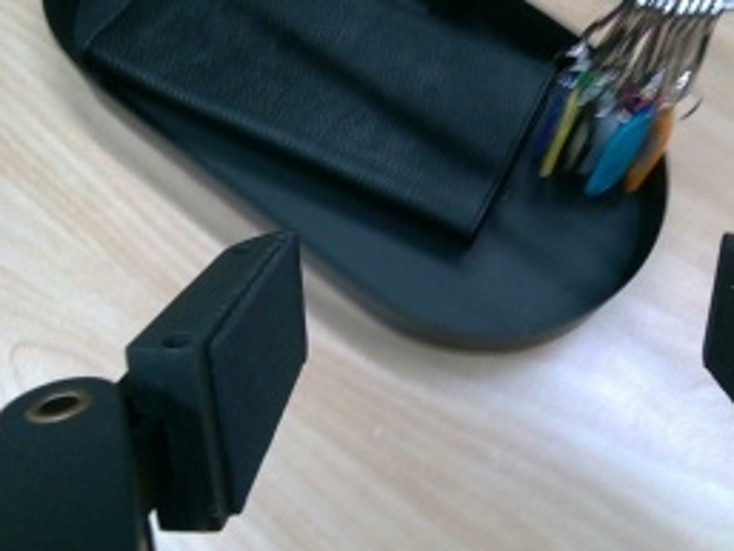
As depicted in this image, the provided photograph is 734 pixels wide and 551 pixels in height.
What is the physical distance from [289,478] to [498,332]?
96mm

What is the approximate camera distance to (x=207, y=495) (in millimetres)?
77

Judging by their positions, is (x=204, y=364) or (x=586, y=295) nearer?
(x=204, y=364)

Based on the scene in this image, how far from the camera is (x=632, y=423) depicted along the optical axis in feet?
0.781

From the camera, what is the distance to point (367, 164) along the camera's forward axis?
0.847ft

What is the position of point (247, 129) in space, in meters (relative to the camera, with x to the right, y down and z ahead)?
(-0.049, -0.061, 0.268)

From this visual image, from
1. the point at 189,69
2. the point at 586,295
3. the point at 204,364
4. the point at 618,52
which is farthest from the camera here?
the point at 189,69

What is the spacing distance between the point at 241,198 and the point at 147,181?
4.4 cm

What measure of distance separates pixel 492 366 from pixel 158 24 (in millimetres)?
209

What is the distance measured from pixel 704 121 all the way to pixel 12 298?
317 millimetres

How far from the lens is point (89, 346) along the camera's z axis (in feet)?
0.838

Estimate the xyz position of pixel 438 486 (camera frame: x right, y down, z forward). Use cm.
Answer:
(2.7, 7.9, 23.3)

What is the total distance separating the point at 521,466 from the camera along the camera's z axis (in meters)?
0.234

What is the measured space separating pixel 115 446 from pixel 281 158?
0.704 ft

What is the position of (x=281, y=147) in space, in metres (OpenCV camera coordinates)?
(-0.035, -0.054, 0.265)

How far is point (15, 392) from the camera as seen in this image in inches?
9.86

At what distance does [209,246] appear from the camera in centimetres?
26.9

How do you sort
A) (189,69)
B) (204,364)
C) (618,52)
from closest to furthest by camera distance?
1. (204,364)
2. (618,52)
3. (189,69)

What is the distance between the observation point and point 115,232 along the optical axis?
0.893ft

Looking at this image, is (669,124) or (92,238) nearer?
(669,124)

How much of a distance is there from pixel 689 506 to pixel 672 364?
0.182 ft

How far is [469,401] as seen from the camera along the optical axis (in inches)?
9.57

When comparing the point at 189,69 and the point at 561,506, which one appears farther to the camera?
the point at 189,69
